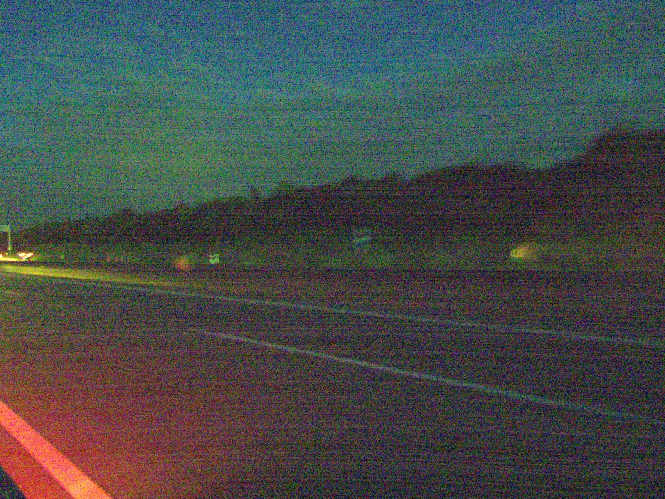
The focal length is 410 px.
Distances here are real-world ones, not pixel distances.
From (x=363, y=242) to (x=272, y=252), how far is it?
1375 cm

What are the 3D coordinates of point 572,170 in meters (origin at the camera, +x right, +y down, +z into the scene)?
(17.90, -5.76, 32.18)

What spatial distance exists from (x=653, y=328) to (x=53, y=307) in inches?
549

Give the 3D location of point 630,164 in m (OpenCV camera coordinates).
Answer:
(19.10, -5.36, 27.93)

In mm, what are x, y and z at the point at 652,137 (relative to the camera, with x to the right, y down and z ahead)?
(22052, -7484, 30047)

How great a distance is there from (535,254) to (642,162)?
8433 mm

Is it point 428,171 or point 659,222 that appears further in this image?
point 428,171

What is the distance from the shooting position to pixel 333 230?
143 feet

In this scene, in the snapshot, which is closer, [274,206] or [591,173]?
[591,173]

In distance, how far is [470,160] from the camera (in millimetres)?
36635

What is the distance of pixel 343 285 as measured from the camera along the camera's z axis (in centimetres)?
1218

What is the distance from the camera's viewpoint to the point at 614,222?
28.7 metres

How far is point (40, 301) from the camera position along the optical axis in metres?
12.7

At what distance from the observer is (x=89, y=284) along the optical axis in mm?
19645

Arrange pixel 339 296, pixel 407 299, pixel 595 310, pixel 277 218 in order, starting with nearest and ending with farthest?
pixel 595 310, pixel 407 299, pixel 339 296, pixel 277 218

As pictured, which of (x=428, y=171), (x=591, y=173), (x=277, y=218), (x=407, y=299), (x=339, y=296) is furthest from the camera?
(x=277, y=218)

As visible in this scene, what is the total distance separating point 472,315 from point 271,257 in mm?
35515

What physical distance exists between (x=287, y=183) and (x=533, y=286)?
43911 mm

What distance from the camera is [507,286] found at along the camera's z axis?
31.1ft

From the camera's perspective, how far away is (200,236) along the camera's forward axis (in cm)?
5906

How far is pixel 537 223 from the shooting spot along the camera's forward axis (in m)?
31.1

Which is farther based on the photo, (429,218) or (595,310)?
(429,218)

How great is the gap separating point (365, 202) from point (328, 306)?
30.7 m
